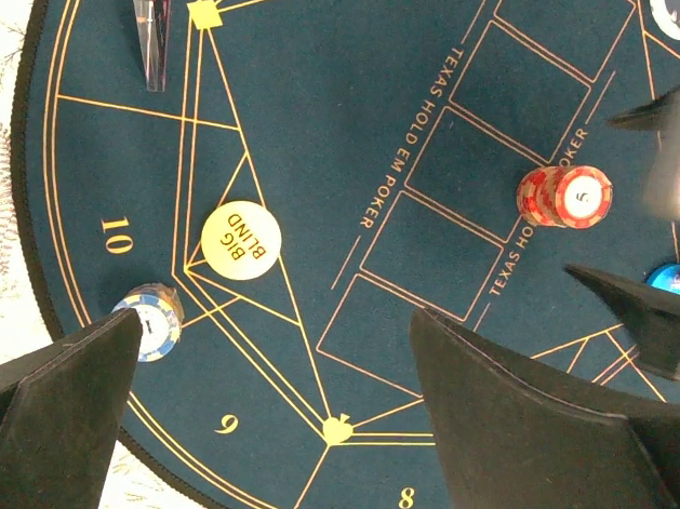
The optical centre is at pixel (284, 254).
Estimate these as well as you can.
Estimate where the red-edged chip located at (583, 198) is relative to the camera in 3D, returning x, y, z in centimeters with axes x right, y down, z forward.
(19.3, -3.6, 29.7)
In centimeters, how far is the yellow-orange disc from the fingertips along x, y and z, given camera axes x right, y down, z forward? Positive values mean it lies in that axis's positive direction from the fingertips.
(-2.4, -3.2, 14.5)
